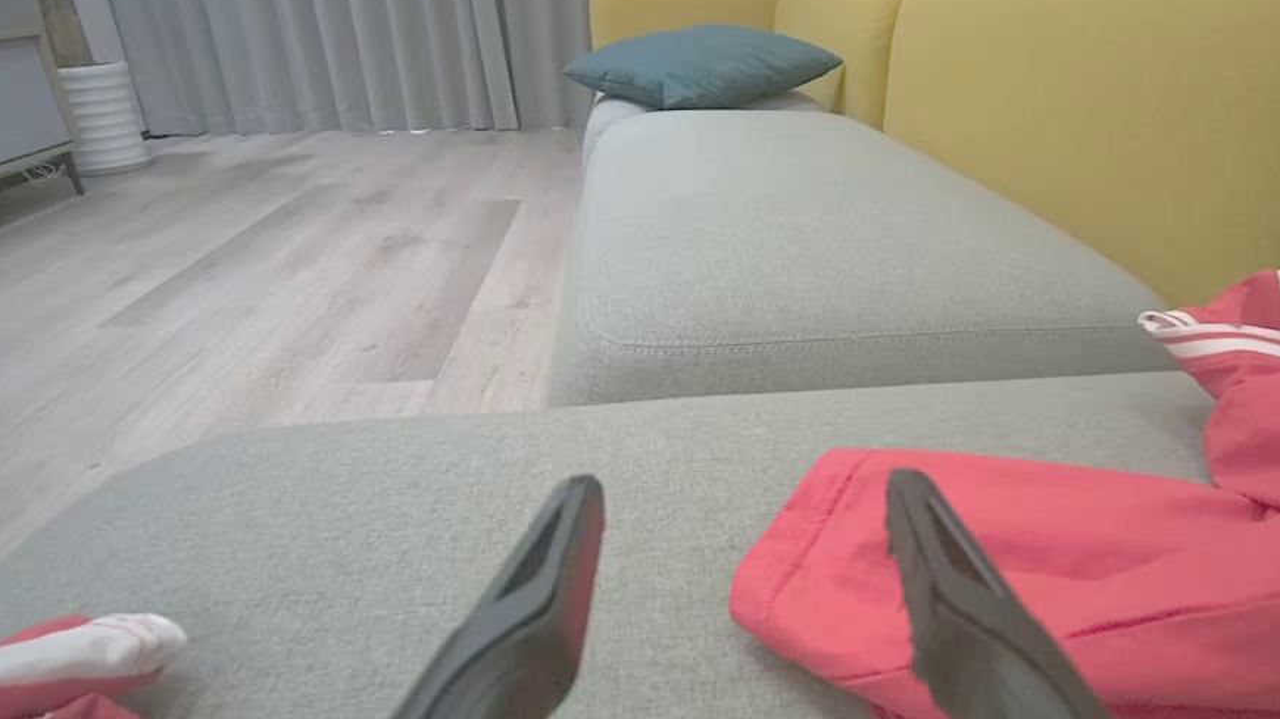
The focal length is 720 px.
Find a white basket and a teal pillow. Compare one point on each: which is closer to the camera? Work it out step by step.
White basket: at (109, 149), depth ≈ 250.3 cm
Teal pillow: at (717, 65), depth ≈ 153.0 cm
Compare the depths: 153.0 < 250.3
Closer to the camera: teal pillow
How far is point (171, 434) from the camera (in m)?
1.04
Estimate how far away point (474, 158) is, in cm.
278.9
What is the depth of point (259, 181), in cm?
246.5
